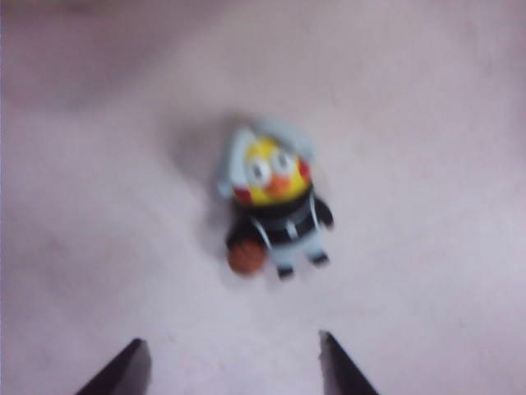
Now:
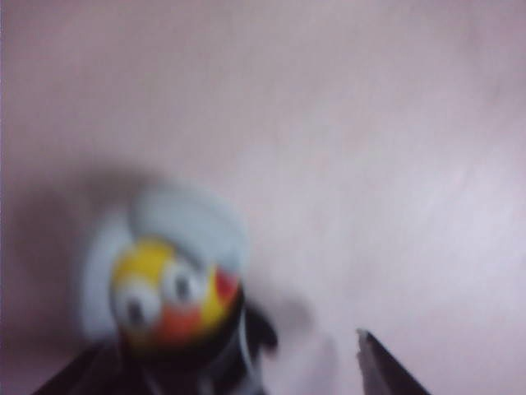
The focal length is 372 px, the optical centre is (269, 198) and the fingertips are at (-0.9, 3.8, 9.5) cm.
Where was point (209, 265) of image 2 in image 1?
[296, 156]
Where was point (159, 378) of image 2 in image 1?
[263, 221]
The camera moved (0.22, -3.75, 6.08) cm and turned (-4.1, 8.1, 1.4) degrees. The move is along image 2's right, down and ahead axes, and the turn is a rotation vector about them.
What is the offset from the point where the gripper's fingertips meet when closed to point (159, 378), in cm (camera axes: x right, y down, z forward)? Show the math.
Same point in image 1: (263, 221)
Lens distortion: small
With the camera's turn undone = (263, 221) rotated by (4.1, -8.1, -1.4) degrees = (210, 195)
Parallax in y = 195 - 378 = -183 px
Pixels from centre = 195 - 198 = -3 px
Depth = (focal length * move down - pixels from centre * move ahead) / parallax = (372 * (-3.75) - (-3) * 6.08) / (-183) = (-1395 - (-18.24)) / (-183) = -1376.76 / (-183) = 7.5 cm
Right of the camera = (x - centre x) * depth / focal length = (159 - 269) * 7.5 / 372 = -2.2 cm
Down from the camera = (y - centre y) * depth / focal length = (378 - 198) * 7.5 / 372 = 3.6 cm
Offset = (right, down, depth) - fingertips = (-2.2, 3.6, 7.5) - (-0.9, 3.8, 9.5) = (-1.3, -0.2, -2.0) cm
If I closed now, would that point be between the fingertips? maybe
